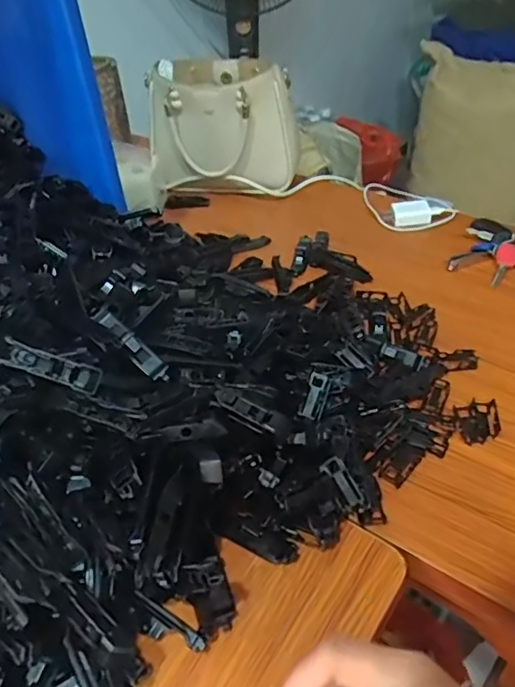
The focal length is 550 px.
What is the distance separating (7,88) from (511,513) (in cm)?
61.3

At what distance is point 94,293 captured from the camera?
489mm

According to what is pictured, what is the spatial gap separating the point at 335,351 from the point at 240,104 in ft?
1.346

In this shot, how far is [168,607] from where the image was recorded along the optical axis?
1.234ft

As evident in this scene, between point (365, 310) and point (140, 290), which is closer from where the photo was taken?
point (140, 290)

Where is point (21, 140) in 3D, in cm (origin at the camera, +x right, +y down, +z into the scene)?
(-25.5, -21.9, 59.5)

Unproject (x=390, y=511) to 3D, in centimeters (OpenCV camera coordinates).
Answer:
(10.2, 12.9, 42.1)

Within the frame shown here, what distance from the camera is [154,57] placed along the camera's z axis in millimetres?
1294

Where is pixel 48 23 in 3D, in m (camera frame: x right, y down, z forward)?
(-0.187, -0.287, 0.493)

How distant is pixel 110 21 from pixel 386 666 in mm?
1387

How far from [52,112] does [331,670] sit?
551 mm

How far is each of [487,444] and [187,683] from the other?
0.293 meters

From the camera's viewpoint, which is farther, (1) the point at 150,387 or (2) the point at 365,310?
(2) the point at 365,310

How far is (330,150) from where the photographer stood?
43.88 inches

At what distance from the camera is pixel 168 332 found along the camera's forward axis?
0.481 metres

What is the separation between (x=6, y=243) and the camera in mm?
469

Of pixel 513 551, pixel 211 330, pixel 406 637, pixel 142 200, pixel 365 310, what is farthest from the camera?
pixel 142 200

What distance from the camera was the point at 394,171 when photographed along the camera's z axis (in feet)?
6.146

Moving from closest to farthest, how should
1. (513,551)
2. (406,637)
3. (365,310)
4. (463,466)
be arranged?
(513,551)
(463,466)
(365,310)
(406,637)

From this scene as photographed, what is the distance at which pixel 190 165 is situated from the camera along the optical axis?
817 mm

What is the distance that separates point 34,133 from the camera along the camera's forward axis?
1.946 ft

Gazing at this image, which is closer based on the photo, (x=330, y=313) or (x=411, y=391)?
(x=411, y=391)

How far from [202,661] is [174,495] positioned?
0.107m
